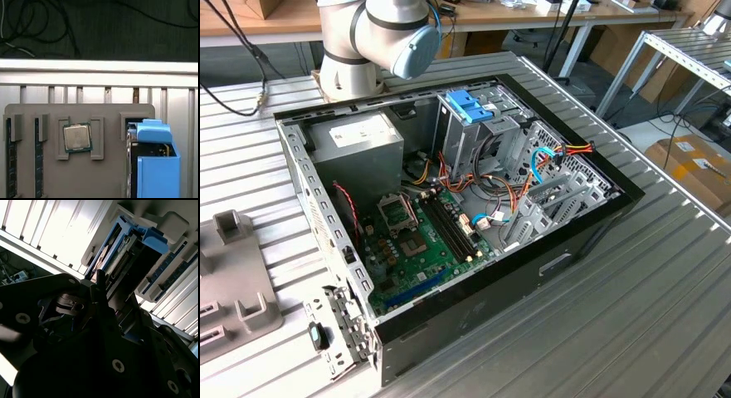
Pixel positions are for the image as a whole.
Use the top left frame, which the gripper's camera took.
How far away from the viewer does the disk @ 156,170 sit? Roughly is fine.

about 0.11 meters

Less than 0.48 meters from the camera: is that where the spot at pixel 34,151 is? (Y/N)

Y

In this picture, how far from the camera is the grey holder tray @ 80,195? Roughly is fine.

about 0.37 meters

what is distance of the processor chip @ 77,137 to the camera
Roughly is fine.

about 0.36 meters

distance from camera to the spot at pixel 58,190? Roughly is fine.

about 0.37 meters

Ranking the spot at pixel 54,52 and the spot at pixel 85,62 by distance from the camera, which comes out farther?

the spot at pixel 54,52

